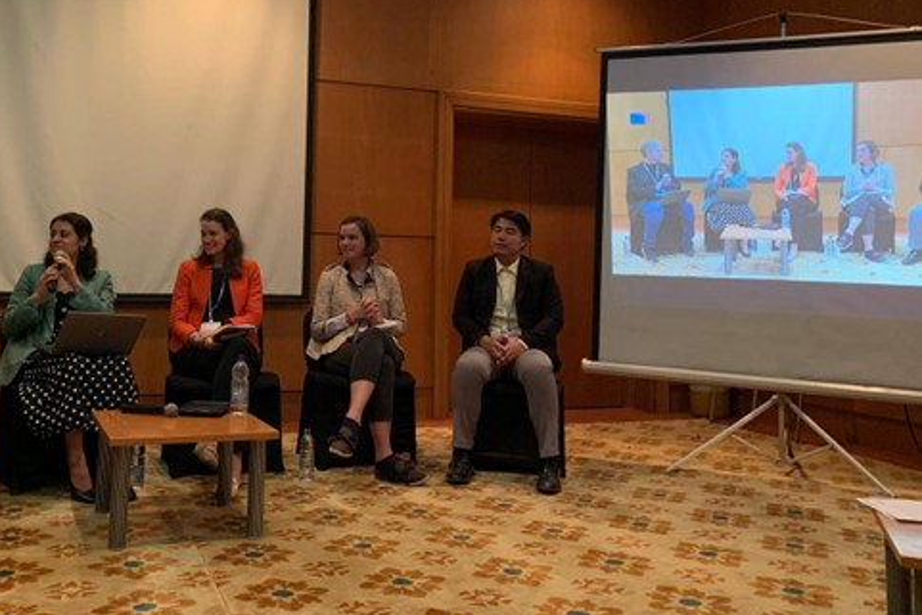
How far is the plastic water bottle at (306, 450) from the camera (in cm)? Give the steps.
Edges: (306, 428), (306, 480)
Physical span ~ 21.7 cm
Span in the image = 480 - 428 = 52 px
Focal length ~ 880 px
Distance = focal length * physical span / span in the image = 880 * 21.7 / 52 = 367.2 cm
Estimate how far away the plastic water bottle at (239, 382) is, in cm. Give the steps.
Edges: (241, 358), (240, 413)
Physical span ~ 21.0 cm
Span in the image = sqrt((241 - 240)**2 + (413 - 358)**2) = 55 px
Distance = focal length * physical span / span in the image = 880 * 21.0 / 55 = 336.0 cm
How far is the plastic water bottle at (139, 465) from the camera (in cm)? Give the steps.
Edges: (139, 445), (137, 490)
Physical span ~ 17.5 cm
Span in the image = sqrt((139 - 137)**2 + (490 - 445)**2) = 45 px
Distance = focal length * physical span / span in the image = 880 * 17.5 / 45 = 342.2 cm
